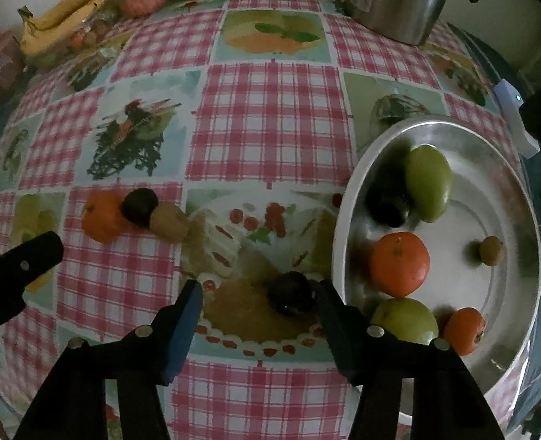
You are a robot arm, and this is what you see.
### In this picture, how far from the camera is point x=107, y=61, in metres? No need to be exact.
0.20 m

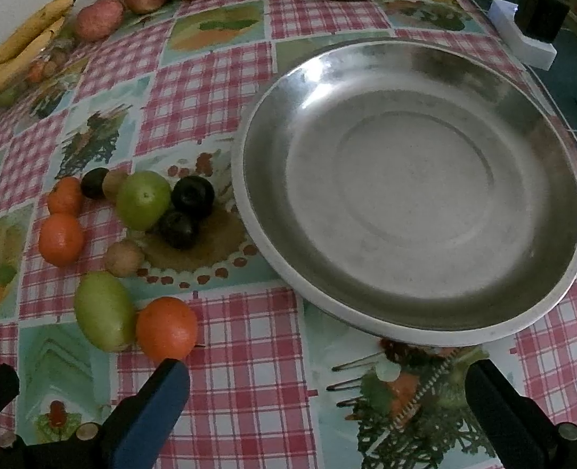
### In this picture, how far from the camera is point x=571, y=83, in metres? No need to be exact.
0.24 m

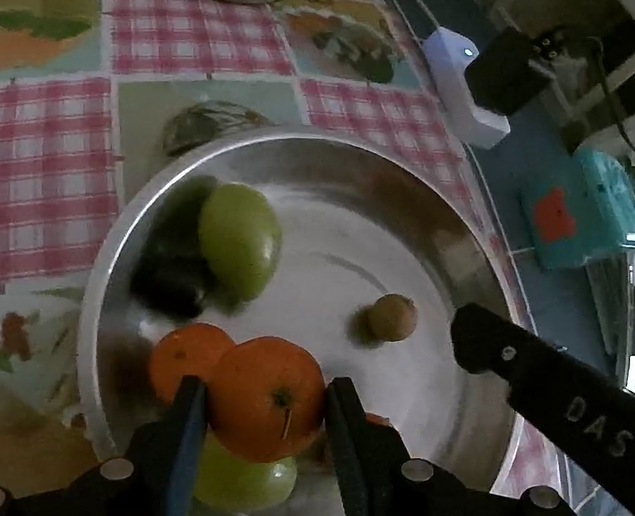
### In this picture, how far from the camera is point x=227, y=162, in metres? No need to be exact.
0.20 m

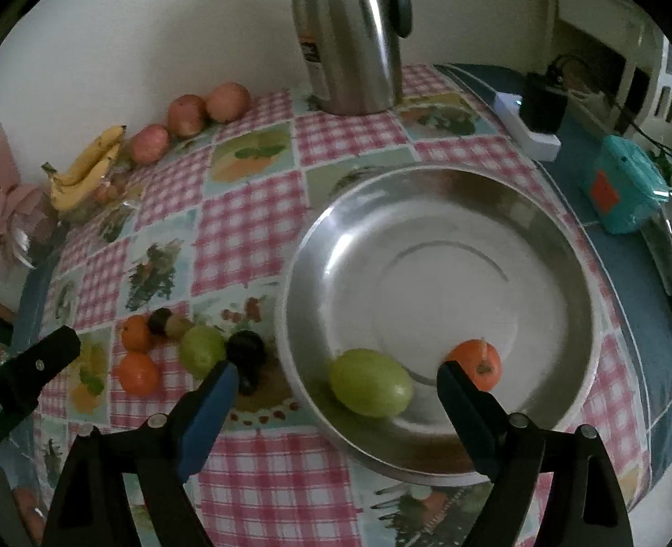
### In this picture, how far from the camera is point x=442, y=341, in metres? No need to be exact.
0.18 m

